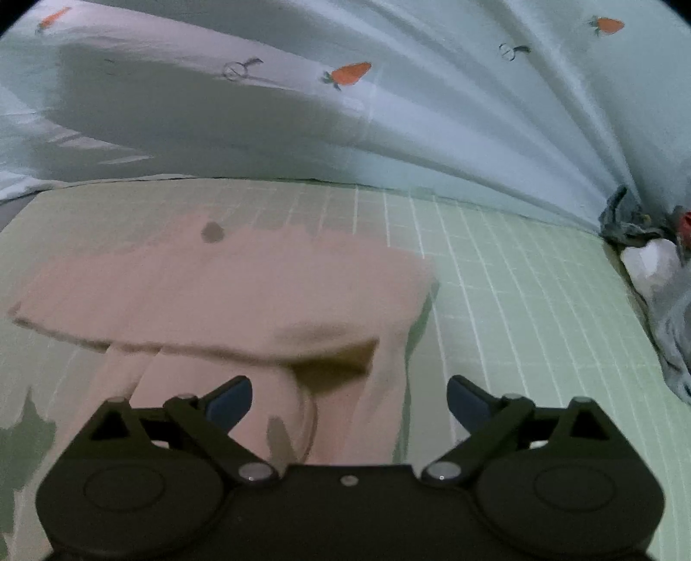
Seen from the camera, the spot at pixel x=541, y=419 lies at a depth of 7.4 centimeters.
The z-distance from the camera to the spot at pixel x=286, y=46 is 30.6 centimeters.
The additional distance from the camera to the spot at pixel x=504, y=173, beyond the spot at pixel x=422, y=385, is 20.6 centimeters.
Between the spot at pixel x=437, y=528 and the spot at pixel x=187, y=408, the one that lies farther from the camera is the spot at pixel x=187, y=408.
